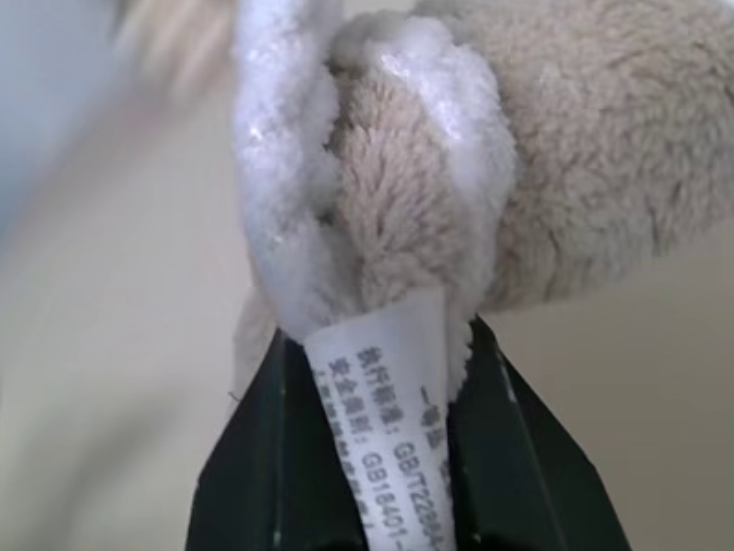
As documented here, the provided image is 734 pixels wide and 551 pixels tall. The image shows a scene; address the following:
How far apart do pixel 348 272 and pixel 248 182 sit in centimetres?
1.2

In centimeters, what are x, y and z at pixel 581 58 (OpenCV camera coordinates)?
(2.5, -2.6, 8.9)

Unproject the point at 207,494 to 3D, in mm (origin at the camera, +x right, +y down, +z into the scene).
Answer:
(-14, 19, 62)

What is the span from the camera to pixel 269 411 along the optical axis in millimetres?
66

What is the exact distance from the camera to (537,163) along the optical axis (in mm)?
86

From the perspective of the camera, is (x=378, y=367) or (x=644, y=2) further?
(x=644, y=2)

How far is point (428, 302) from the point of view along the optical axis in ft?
0.21

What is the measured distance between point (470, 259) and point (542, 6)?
0.04 m

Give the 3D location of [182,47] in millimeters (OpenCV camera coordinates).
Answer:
(-146, -181, 562)

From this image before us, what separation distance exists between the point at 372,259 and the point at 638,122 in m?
0.04

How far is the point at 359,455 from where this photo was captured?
2.41 inches

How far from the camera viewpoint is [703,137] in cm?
8.8

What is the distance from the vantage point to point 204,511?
0.06 metres

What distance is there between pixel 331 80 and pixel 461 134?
1.3 cm

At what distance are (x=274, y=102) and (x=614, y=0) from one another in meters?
0.05

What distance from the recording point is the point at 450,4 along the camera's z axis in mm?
103

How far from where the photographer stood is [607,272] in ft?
0.30

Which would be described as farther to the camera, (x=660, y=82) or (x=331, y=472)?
(x=660, y=82)

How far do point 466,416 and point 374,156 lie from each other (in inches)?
1.00

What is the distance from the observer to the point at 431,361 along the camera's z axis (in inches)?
2.49
